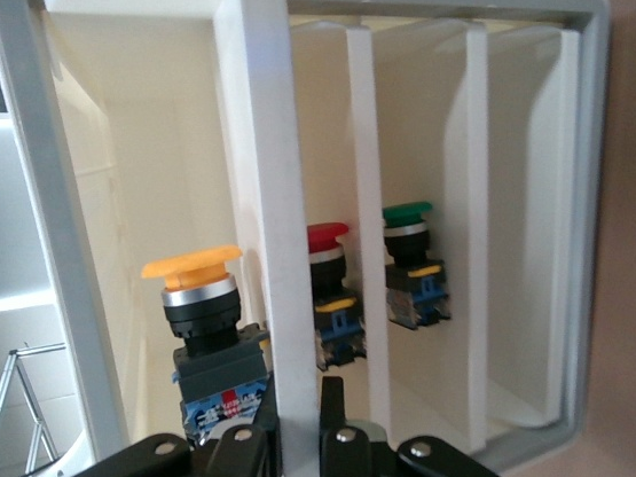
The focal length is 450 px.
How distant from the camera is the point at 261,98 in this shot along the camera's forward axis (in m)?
0.11

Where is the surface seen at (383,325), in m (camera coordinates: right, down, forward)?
(0.034, 0.045, 0.231)

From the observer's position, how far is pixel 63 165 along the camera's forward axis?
0.16 metres

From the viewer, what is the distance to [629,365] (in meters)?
0.26

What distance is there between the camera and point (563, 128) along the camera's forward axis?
254mm

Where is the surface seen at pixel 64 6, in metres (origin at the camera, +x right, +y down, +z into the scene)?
(-0.089, -0.081, 0.160)

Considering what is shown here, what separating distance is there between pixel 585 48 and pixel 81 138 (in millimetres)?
266

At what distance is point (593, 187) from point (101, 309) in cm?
27.1

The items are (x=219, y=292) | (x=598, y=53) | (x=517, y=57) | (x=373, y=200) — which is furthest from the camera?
(x=517, y=57)

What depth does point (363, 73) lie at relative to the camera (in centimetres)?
20.4

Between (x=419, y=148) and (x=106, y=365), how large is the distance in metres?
0.21

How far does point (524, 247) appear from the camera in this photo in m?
0.29

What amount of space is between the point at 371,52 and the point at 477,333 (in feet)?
0.55

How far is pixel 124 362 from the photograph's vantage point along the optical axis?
218mm

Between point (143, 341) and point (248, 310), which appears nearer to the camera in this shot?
point (248, 310)

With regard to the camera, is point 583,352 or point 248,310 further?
point 583,352

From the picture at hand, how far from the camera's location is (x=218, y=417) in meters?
0.19
